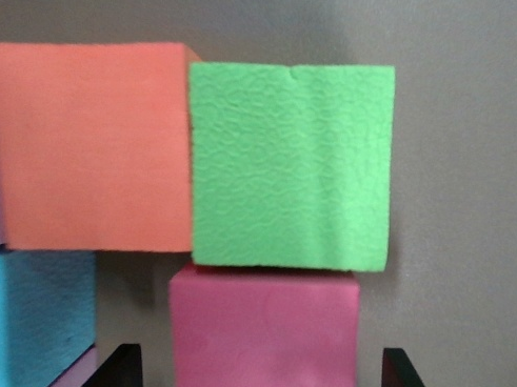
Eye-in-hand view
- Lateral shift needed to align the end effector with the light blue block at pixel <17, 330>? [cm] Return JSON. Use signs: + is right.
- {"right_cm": -8.1}
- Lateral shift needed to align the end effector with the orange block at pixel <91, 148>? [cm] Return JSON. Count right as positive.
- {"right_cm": -4.8}
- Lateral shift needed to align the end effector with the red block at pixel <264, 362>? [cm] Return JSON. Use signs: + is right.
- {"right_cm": 0.3}
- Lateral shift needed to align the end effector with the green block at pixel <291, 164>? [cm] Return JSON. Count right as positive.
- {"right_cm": 1.1}
